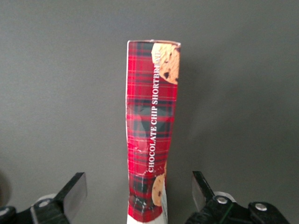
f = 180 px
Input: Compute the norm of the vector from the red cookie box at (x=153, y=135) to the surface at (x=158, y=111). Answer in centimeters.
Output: roughly 1.9 centimeters
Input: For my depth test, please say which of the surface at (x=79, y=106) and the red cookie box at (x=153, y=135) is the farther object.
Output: The surface at (x=79, y=106), it's more distant.
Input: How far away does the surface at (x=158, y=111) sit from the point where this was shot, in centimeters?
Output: Roughly 14.3 centimeters from the viewpoint.
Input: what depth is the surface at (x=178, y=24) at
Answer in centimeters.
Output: 21.3 centimeters or so.
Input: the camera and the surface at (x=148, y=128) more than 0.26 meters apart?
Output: no
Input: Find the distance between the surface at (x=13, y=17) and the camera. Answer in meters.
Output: It's 0.200 meters away.
